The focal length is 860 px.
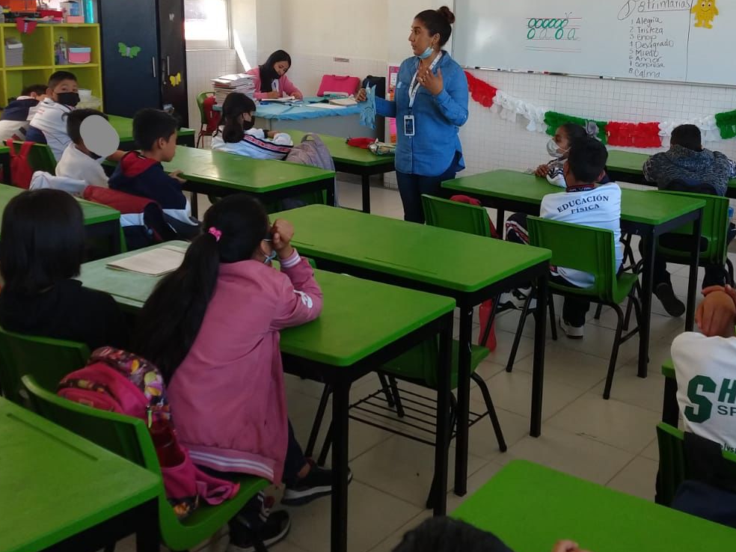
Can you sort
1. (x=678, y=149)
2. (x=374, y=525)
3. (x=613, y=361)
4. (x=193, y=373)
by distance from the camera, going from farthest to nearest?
(x=678, y=149) → (x=613, y=361) → (x=374, y=525) → (x=193, y=373)

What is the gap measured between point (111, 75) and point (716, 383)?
6424 millimetres

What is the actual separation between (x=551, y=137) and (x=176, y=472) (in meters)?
5.48

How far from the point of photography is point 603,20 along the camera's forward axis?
6.34 m

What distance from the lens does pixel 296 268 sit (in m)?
2.28

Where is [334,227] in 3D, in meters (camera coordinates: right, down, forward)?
(-0.12, -0.18, 3.17)

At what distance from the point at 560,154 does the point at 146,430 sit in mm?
3144

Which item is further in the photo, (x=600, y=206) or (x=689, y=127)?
(x=689, y=127)

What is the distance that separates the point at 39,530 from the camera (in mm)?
1304

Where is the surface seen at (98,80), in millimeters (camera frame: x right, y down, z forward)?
(-2168, -1590, 7135)

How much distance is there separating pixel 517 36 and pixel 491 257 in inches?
179

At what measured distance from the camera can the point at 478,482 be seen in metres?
2.84

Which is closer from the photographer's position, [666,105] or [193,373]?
[193,373]

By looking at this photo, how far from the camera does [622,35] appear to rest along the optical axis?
627 centimetres

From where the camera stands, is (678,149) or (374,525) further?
(678,149)

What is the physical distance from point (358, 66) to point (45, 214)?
608 cm

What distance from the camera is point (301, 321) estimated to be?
217 centimetres

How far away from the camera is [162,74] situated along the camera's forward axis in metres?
7.39

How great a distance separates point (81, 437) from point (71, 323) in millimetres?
589

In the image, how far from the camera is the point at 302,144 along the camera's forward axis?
4595mm

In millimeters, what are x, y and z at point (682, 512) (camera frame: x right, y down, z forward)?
(510, 384, 1385)

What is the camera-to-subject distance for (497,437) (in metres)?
3.08

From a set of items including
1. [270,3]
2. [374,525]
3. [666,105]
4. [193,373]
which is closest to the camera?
[193,373]
